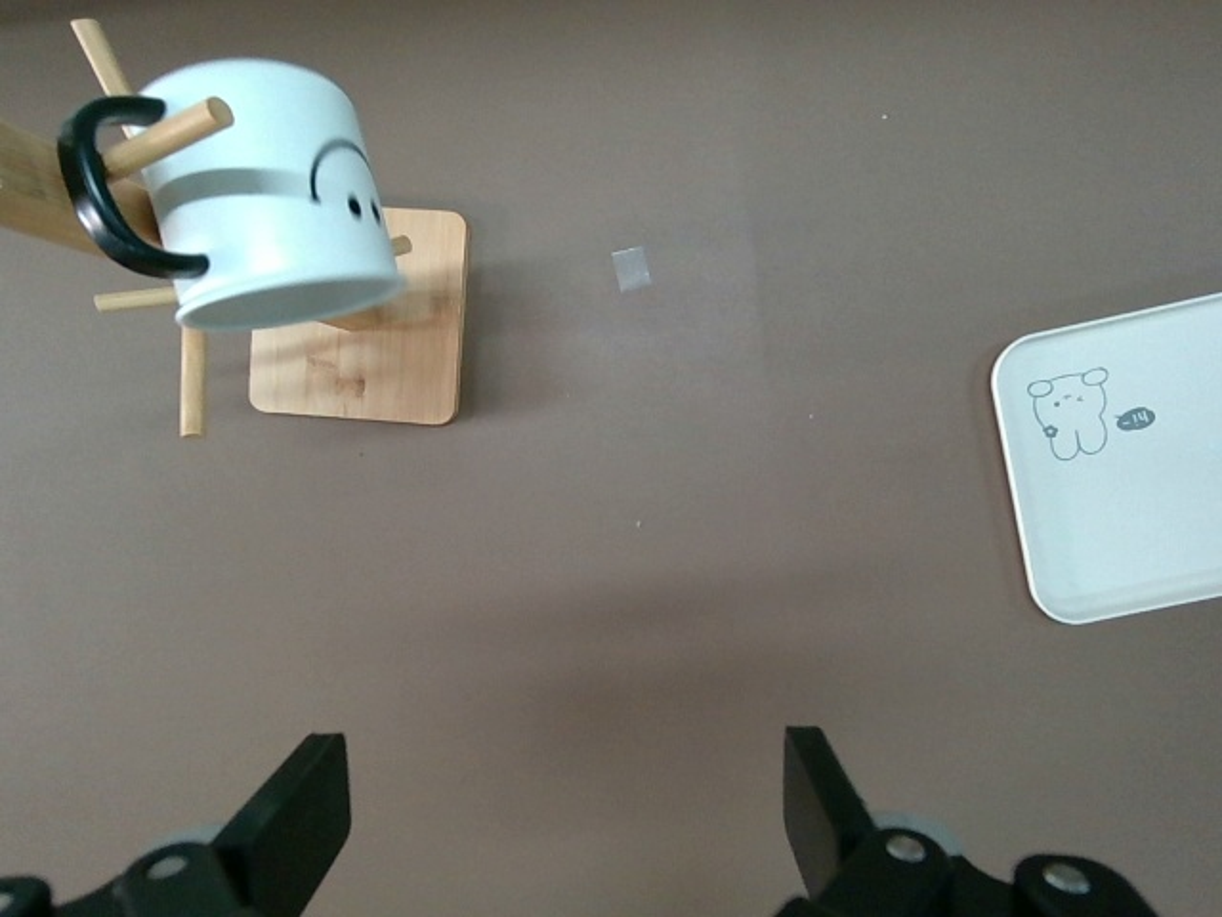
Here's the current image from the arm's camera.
Q1. Across the image, toward the black handle, which way does the small pale scrap need to go? Left or right?
A1. left

Q2. The small pale scrap is staying where it is; to get the cup there, must it go farther from the camera or closer to it?
A2. farther

Q3. Versus the small pale scrap, is the cup further right or further left in the image?
A3. left

